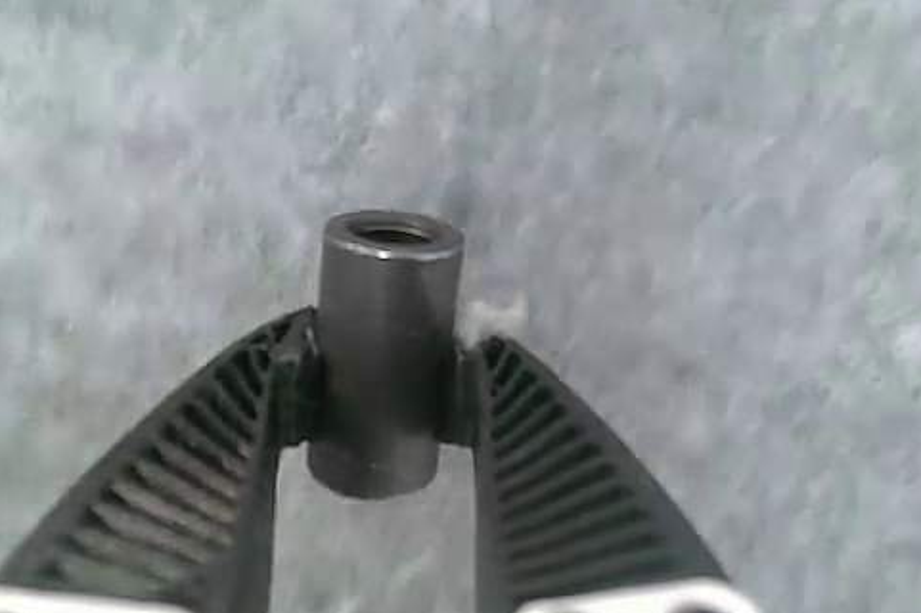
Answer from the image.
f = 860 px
How wide should I open the fingers to get around the black sleeve located at <387, 315>?
0.8in

Distance of the black sleeve located at <387, 315> from the lens?
[a] 4.6in
[b] 9.6in
[c] 2.2in
[d] 20.2in
a

Before I go further, how long is the black sleeve located at <387, 315>?
[a] 1.6in
[b] 0.8in
a

